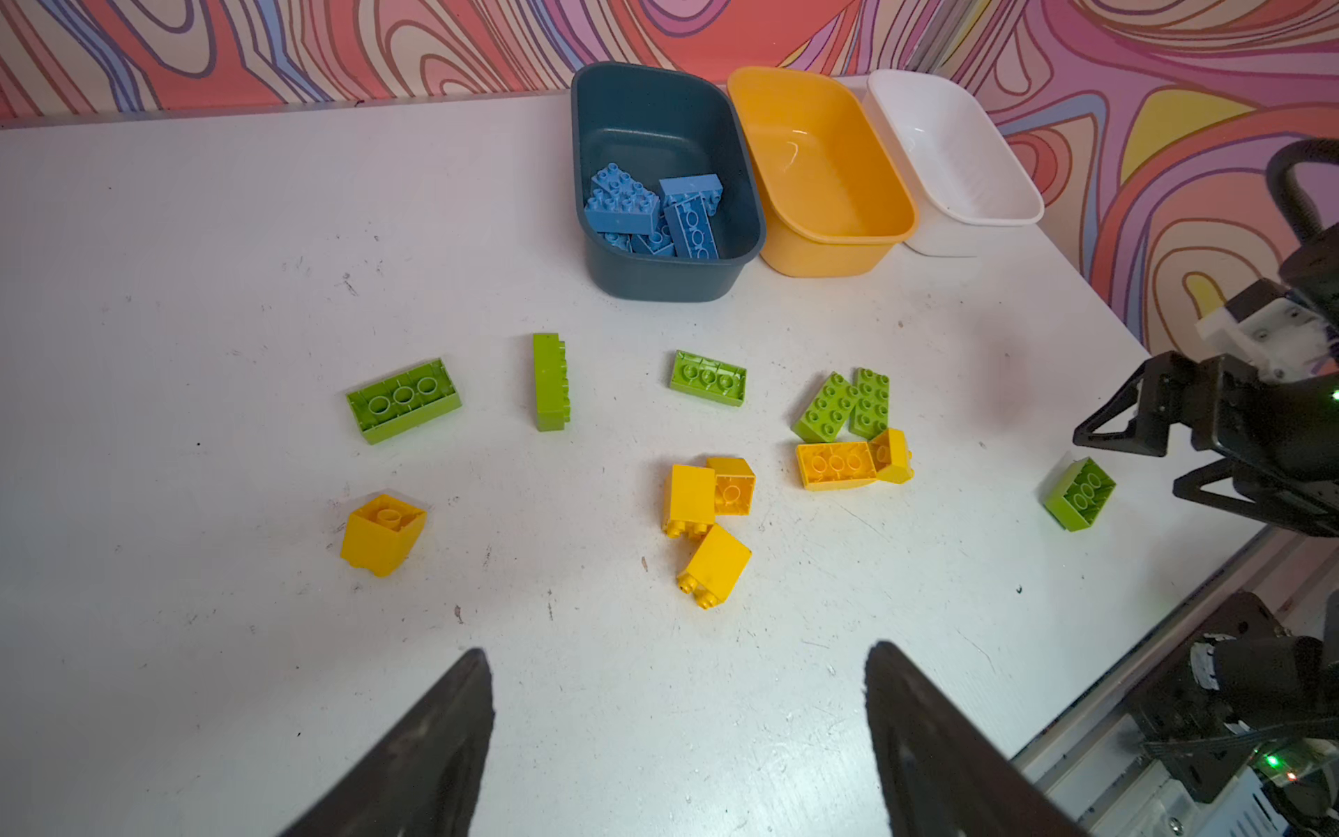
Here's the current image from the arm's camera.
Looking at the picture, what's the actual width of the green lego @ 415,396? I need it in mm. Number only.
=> 39
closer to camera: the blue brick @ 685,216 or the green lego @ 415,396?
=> green lego
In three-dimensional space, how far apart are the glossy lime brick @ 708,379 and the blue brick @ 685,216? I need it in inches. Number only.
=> 5.6
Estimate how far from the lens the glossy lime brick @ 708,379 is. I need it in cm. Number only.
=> 40.3
